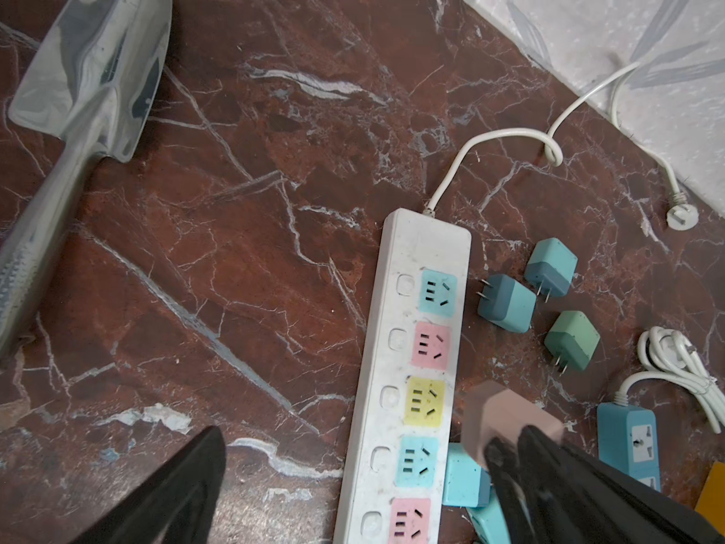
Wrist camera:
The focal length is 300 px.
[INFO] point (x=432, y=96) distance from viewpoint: 31.8 centimeters
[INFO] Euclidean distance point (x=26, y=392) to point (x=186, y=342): 9.1 centimeters
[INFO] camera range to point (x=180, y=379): 22.4 centimeters
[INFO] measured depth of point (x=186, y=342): 22.7 centimeters
